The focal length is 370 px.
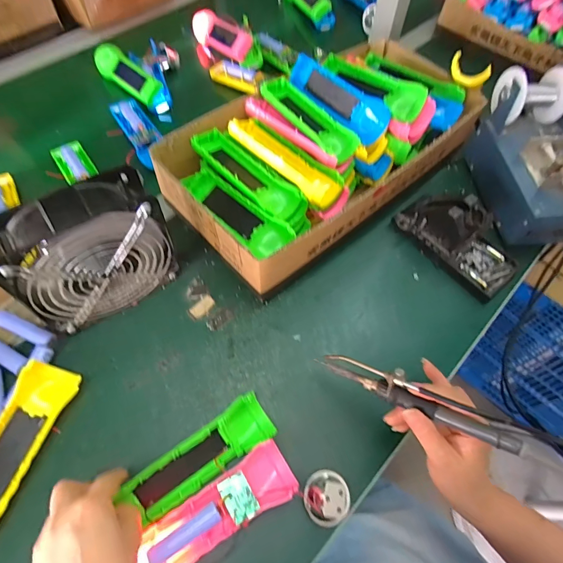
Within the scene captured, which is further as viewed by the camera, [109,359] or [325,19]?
[325,19]

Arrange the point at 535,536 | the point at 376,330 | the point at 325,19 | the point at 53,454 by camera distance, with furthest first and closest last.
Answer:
1. the point at 325,19
2. the point at 376,330
3. the point at 53,454
4. the point at 535,536

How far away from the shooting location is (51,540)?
0.868 feet

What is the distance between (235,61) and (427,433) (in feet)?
2.090

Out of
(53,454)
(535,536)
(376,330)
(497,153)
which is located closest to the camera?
(535,536)

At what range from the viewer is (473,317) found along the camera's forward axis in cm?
45.1

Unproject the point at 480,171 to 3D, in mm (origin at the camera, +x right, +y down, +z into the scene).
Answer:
(291, -161, 546)

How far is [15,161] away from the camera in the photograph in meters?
0.825

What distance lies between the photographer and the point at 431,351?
428 mm

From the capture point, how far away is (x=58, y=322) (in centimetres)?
40.0

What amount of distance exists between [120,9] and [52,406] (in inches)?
29.42

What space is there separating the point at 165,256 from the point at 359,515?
345 mm

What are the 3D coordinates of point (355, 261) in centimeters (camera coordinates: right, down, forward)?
(9.7, -2.7, 49.0)

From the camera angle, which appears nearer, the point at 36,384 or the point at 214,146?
the point at 36,384

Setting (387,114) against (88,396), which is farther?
(387,114)

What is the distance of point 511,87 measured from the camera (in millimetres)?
477

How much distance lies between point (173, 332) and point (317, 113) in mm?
338

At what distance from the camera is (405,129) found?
0.475m

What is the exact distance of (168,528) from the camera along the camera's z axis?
12.65 inches

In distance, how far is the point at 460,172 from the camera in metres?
0.574

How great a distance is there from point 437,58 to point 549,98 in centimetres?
35.4

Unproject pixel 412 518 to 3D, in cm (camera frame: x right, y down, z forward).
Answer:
(13.8, 24.9, 39.2)

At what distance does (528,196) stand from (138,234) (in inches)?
18.13
